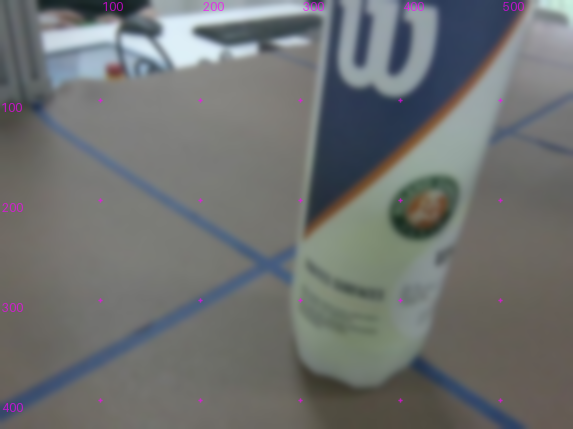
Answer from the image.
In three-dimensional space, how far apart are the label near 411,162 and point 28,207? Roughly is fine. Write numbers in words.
Twenty-nine centimetres
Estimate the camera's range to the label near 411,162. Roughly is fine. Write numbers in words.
Nineteen centimetres
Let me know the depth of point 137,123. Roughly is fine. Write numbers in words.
Forty-nine centimetres
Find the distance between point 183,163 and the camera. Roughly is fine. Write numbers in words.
Forty-four centimetres
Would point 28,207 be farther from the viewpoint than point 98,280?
Yes
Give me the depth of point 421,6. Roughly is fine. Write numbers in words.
Seventeen centimetres
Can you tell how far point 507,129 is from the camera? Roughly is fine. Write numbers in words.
Fifty-seven centimetres
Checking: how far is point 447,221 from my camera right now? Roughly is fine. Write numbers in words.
Twenty-two centimetres
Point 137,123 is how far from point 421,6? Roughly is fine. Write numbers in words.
Thirty-eight centimetres
